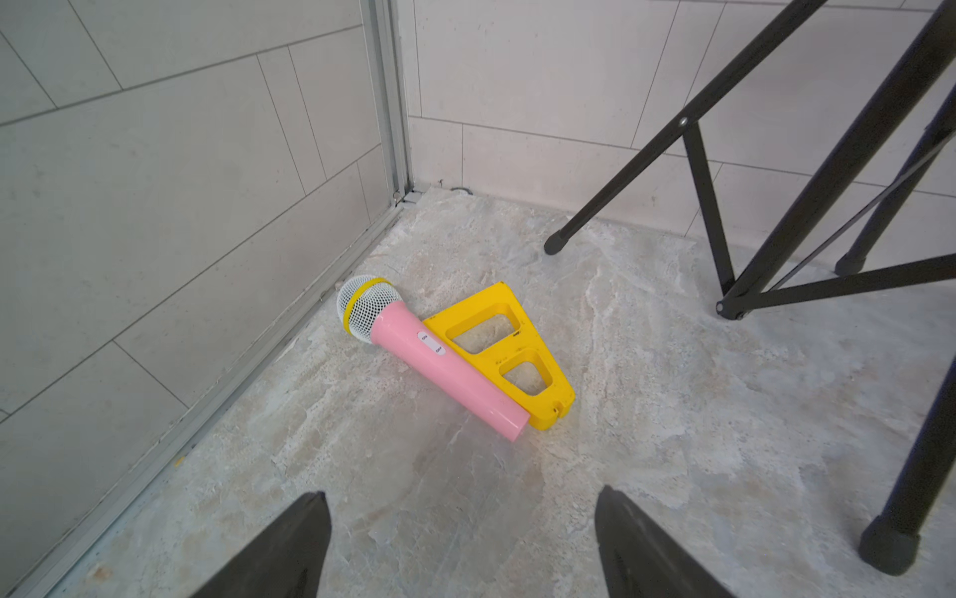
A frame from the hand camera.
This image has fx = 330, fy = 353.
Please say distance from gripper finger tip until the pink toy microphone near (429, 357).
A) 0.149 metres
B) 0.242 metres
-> A
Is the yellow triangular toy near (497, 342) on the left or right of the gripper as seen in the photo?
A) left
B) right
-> B
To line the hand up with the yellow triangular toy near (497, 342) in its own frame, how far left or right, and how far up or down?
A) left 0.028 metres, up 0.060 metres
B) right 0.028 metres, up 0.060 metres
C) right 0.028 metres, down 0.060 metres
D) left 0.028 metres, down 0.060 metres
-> C
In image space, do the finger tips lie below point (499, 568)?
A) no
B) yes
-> A
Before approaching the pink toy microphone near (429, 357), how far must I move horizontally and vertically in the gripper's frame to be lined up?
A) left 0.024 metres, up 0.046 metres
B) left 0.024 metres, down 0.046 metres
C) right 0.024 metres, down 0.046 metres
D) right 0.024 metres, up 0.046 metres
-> B
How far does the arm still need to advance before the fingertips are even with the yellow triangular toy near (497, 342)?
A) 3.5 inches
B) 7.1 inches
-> B
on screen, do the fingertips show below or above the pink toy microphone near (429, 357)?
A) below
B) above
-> A
